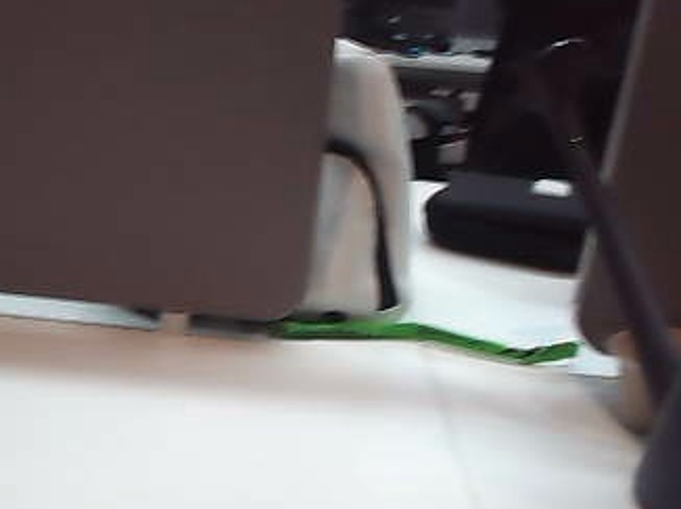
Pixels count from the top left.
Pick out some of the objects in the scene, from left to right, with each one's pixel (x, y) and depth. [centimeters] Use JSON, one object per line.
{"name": "green strap", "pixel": [349, 328], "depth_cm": 76.9}
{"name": "white bag", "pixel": [362, 249], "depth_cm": 76.4}

